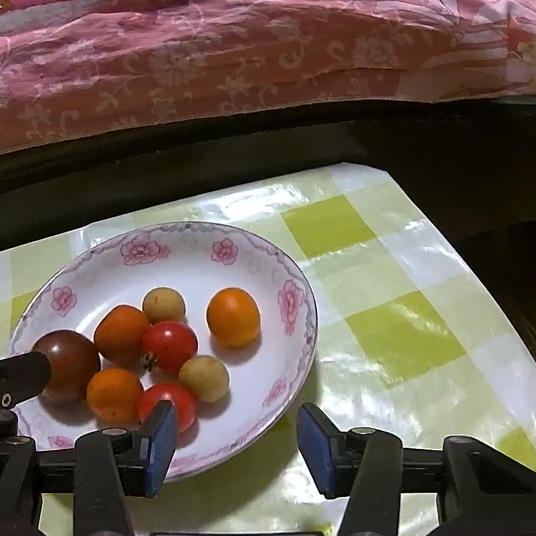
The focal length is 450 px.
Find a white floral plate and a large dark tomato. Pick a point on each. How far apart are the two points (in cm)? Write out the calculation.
White floral plate: pixel (273, 380), depth ≈ 22.8 cm
Large dark tomato: pixel (68, 365), depth ≈ 22.4 cm
Gap in the image plane ≈ 10.9 cm
Depth gap = 22.8 − 22.4 = 0.4 cm
Total distance = √(gap in the image plane² + depth gap²) = √(10.9² + 0.4²) = 10.9 cm
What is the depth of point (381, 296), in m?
0.27
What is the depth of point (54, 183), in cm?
34.4
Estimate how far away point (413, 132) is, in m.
0.36
